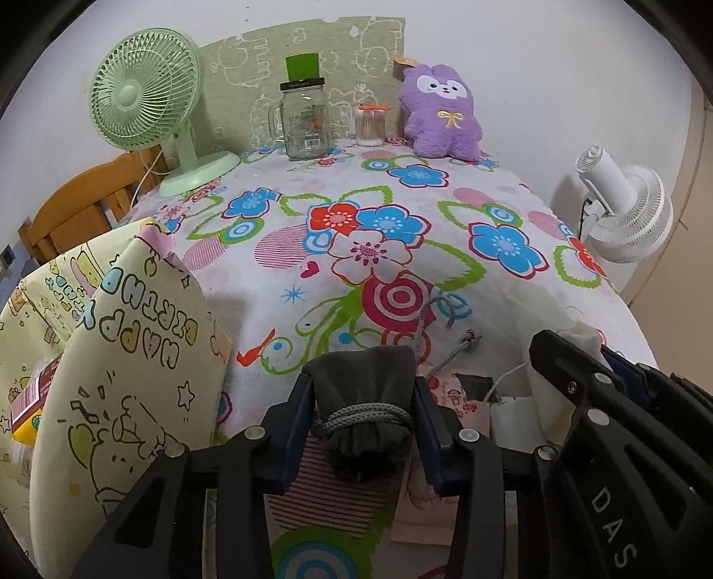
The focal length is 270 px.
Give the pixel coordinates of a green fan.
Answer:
(147,89)

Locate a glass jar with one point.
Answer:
[305,120]

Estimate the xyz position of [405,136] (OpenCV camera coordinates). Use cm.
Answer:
(9.7, -36.8, 48.7)

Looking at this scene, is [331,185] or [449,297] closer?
[449,297]

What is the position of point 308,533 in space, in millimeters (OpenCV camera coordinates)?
(-23, 102, 93)

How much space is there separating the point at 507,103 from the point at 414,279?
1.838ft

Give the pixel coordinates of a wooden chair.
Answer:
(76, 209)

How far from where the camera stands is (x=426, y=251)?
8.60 inches

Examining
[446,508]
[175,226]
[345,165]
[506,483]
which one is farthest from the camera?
[345,165]

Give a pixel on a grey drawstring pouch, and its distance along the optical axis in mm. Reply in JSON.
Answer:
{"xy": [357, 370], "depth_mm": 114}

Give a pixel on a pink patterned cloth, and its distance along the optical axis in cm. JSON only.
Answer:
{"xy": [428, 503], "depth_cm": 9.5}

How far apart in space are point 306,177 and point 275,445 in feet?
1.15

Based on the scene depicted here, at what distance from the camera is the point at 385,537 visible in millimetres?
92

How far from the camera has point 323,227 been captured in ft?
0.81

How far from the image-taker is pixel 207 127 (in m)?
0.43

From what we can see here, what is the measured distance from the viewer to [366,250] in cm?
22.0

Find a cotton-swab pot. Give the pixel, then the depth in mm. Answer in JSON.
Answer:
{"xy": [371, 127], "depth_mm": 411}

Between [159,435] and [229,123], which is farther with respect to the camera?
[229,123]

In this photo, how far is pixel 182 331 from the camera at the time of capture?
0.340 ft

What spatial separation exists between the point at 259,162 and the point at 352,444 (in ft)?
1.59

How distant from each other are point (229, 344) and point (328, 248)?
114 millimetres

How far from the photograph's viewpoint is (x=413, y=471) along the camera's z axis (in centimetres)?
10.5

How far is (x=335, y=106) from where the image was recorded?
43.8cm
